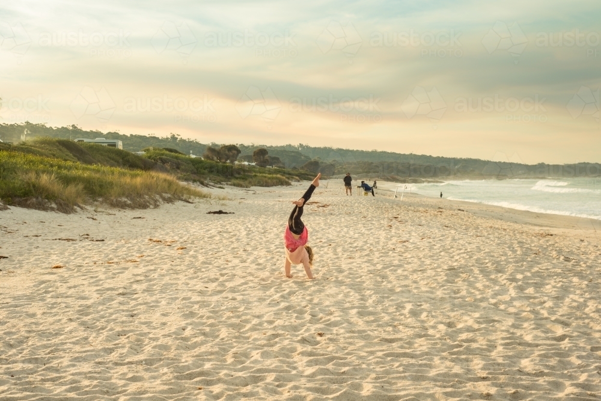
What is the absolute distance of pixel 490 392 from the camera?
161 inches

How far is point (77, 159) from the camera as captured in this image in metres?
37.3

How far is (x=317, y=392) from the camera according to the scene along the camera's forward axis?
408 centimetres

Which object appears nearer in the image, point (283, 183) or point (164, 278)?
point (164, 278)

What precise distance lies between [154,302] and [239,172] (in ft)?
169

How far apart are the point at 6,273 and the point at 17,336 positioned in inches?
142

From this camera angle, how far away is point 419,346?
5.21 m

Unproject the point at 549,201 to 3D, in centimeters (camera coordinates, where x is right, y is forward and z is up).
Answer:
(2072, 3650, -10)

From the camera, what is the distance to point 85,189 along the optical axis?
18.1 meters

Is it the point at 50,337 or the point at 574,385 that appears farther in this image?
the point at 50,337

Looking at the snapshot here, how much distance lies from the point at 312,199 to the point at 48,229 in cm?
1920

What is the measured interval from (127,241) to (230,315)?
7.16m

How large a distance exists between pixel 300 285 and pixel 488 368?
3874 mm

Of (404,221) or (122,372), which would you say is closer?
(122,372)

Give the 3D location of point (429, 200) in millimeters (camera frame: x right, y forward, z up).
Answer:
(10236, 34844, 0)

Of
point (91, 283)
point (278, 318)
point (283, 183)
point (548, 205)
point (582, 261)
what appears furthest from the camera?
point (283, 183)

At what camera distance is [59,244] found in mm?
11203

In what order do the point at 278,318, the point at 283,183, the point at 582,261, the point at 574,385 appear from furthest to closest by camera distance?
the point at 283,183 → the point at 582,261 → the point at 278,318 → the point at 574,385

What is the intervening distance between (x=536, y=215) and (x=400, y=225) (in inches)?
537

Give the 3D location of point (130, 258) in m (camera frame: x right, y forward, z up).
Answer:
(-3.88, 10.04, -1.32)

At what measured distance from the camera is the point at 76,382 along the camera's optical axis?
4.09 meters

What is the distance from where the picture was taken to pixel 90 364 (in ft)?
14.8

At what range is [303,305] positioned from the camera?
6738 millimetres
